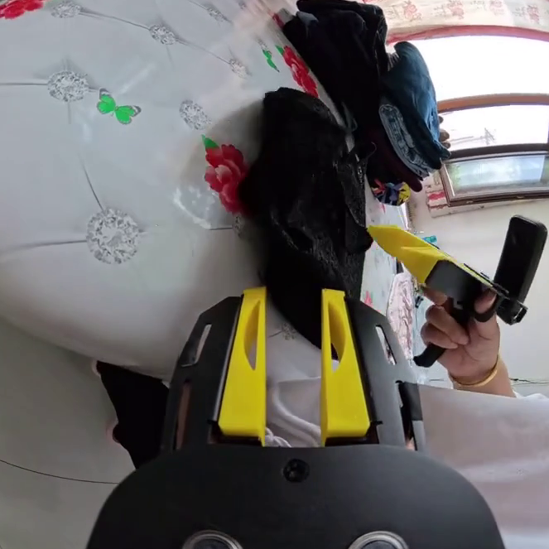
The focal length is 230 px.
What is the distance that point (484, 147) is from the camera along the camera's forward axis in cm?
150.8

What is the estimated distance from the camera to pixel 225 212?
21.3 centimetres

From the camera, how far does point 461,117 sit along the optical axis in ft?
4.683

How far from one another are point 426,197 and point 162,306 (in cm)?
266.0

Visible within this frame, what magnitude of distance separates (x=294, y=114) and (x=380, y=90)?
0.486 metres

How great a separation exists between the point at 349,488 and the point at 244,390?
4.4 cm

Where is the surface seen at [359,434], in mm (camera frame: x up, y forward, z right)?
(-47, 56, 24)

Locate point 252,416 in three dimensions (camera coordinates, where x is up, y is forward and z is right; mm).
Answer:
(-43, 63, -7)

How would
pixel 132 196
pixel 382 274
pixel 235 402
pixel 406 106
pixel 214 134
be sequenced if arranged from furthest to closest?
pixel 382 274 → pixel 406 106 → pixel 214 134 → pixel 132 196 → pixel 235 402

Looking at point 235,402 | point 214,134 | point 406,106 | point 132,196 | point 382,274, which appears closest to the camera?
point 235,402

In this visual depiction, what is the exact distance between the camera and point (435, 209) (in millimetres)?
2037

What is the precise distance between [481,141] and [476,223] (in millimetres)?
888

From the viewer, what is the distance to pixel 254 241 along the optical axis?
0.780 feet

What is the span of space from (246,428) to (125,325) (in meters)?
0.117

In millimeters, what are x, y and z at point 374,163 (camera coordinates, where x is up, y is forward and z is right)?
(368, 666, 316)

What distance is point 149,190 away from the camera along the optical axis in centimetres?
15.5

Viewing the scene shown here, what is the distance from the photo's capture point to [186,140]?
18.6 centimetres

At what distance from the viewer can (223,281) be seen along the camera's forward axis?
0.200 meters

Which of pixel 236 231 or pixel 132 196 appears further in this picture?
pixel 236 231

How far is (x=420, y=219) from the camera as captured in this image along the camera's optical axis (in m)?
2.148

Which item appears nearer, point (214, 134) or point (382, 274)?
point (214, 134)

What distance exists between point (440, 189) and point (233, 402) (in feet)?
8.582
